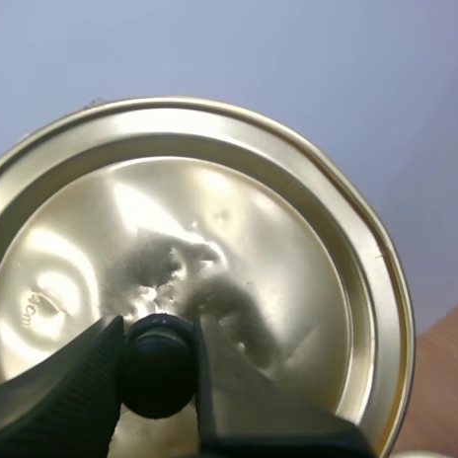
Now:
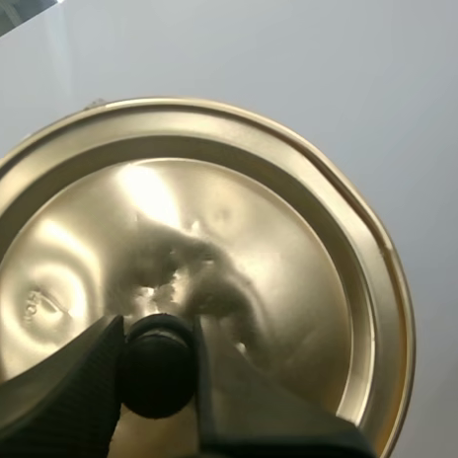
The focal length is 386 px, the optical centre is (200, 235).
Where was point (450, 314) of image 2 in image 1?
[382, 152]
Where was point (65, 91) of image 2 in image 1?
out of view
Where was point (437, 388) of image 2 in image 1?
hidden
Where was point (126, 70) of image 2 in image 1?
out of view
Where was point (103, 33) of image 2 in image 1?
out of view
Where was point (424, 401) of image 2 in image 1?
hidden
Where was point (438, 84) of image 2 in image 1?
out of view
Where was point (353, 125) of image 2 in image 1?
out of view
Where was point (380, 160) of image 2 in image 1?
out of view
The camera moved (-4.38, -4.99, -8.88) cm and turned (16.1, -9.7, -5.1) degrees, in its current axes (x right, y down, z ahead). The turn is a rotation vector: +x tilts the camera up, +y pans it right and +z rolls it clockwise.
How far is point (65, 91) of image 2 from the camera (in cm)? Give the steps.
Same point in image 1: out of view, so can't triangulate
Depth ≈ 43.0 cm
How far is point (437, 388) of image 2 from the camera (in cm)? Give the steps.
Same point in image 1: hidden, so can't triangulate
Depth ≈ 45.0 cm
